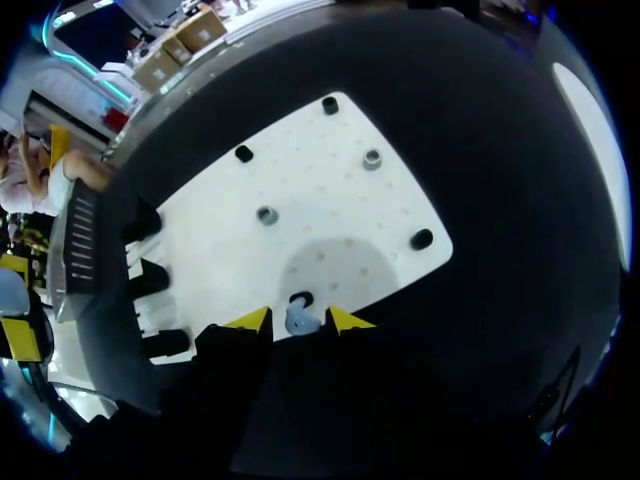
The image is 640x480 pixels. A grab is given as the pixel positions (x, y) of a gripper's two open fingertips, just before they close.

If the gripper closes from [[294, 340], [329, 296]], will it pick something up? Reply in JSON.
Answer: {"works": true}

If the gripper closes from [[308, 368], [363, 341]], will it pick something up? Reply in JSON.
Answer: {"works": false, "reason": "misses"}

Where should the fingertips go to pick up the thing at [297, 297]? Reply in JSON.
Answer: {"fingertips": [[283, 332], [324, 291]]}

